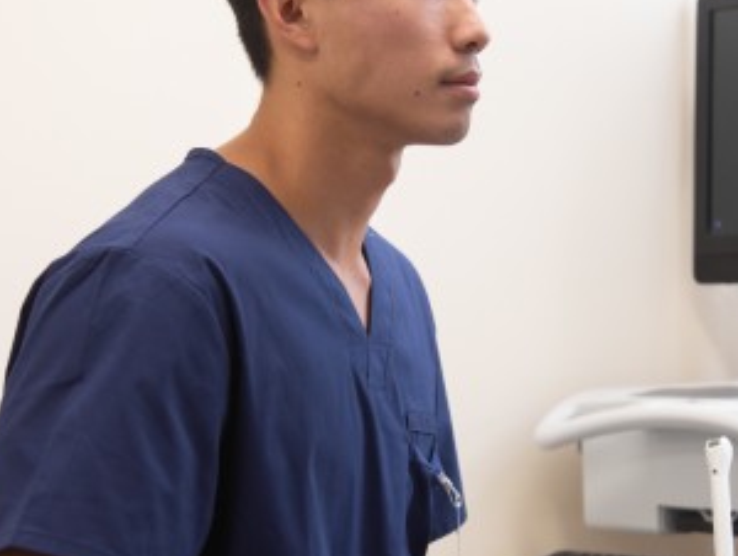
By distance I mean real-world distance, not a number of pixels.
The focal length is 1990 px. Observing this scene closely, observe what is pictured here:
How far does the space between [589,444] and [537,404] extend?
0.26m

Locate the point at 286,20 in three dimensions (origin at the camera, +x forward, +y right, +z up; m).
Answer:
(1.49, -0.06, 0.19)

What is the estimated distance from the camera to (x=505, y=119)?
271 cm

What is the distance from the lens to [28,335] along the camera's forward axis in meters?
1.30

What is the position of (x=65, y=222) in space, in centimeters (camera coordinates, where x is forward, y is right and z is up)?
(225, -34, 6)

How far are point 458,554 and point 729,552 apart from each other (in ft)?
4.32

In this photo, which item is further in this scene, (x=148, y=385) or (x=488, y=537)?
(x=488, y=537)

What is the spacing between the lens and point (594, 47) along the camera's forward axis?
282cm

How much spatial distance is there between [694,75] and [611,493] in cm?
69

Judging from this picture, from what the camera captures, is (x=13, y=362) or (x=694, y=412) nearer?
(x=13, y=362)

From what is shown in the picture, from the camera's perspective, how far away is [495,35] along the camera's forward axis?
8.88ft

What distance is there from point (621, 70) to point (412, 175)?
17.1 inches

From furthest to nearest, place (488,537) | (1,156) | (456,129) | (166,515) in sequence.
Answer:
(488,537) > (1,156) > (456,129) > (166,515)

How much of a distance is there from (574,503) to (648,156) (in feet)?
1.70

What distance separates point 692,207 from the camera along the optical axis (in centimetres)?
290

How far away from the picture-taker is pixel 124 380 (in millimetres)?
1228

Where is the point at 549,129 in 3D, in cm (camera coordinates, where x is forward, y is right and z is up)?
(277, 25, 21)

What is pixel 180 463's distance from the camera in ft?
4.06

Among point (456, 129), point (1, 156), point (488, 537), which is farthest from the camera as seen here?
point (488, 537)

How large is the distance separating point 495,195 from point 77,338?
1.51 metres

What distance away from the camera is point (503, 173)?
2.71 metres

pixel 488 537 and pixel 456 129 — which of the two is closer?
pixel 456 129

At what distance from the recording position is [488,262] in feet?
8.83
